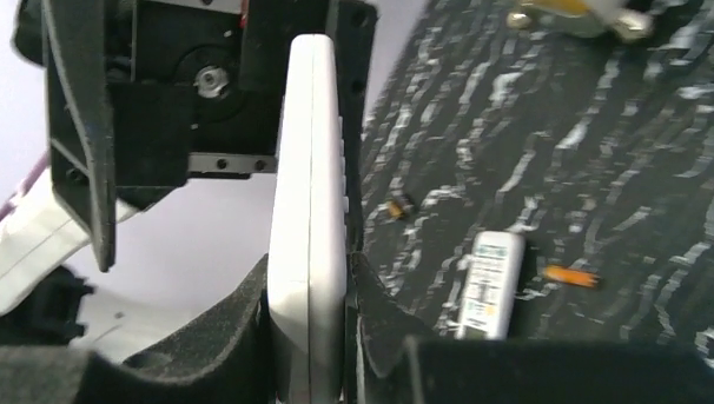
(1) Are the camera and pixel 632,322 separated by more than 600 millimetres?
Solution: No
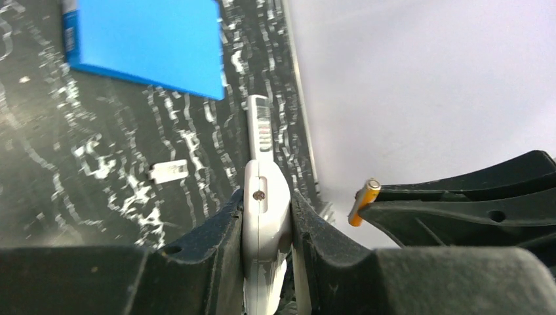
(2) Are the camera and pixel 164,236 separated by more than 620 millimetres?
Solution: No
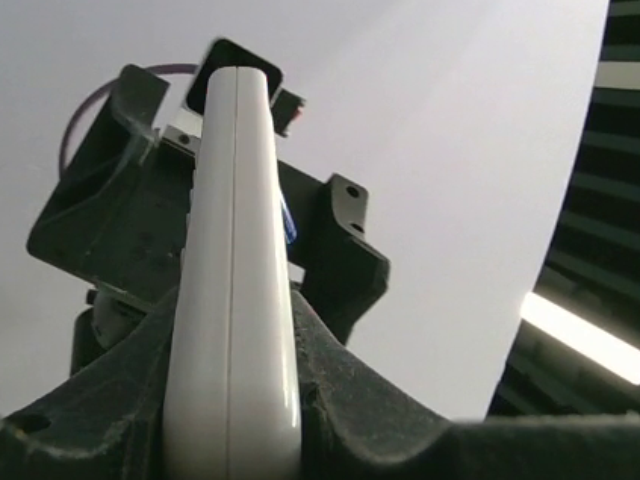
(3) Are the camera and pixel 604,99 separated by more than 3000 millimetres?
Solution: No
